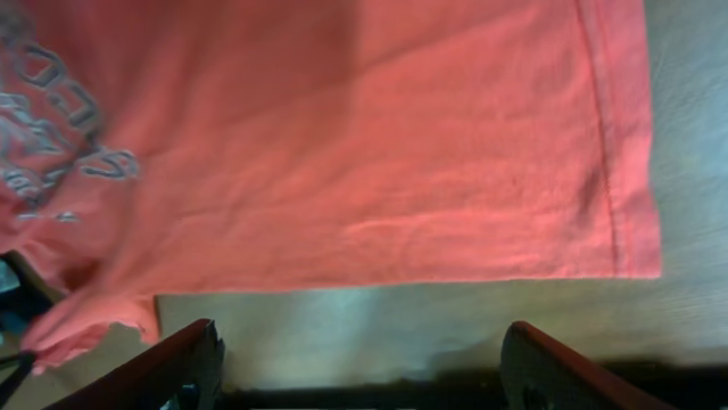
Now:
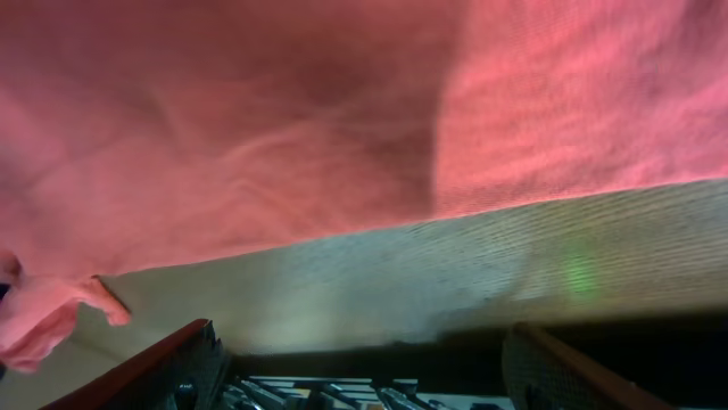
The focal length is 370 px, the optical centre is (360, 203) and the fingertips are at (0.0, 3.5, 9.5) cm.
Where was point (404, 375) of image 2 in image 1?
[407, 404]
